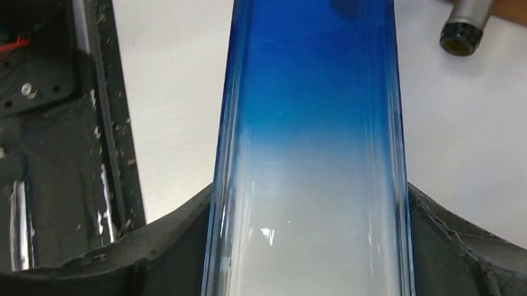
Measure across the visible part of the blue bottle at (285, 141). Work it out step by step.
Actual size ≈ 5.7 cm
Endpoints: (218, 141), (402, 141)
Size in the image = 402 - 218 = 184 px
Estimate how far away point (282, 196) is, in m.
0.11
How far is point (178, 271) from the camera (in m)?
0.09
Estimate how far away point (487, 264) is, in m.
0.07
